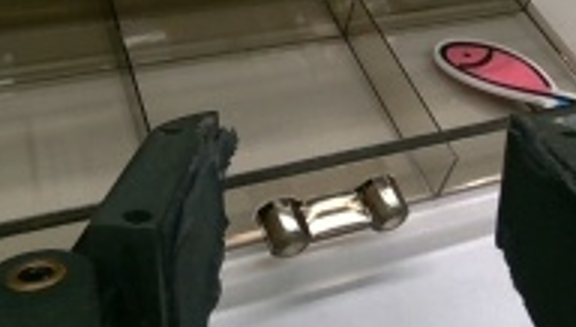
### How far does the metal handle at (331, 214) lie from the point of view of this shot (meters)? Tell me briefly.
In this image, the depth of the metal handle at (331, 214) is roughly 0.151 m.

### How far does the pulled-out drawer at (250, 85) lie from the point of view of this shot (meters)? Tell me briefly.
In this image, the depth of the pulled-out drawer at (250, 85) is roughly 0.196 m.

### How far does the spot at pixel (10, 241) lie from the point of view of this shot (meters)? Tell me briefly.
In this image, the depth of the spot at pixel (10, 241) is roughly 0.127 m.

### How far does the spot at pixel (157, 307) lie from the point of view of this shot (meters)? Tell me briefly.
In this image, the depth of the spot at pixel (157, 307) is roughly 0.075 m.

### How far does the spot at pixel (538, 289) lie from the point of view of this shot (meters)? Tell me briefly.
In this image, the depth of the spot at pixel (538, 289) is roughly 0.092 m.

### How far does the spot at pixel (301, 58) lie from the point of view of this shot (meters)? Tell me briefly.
In this image, the depth of the spot at pixel (301, 58) is roughly 0.206 m.

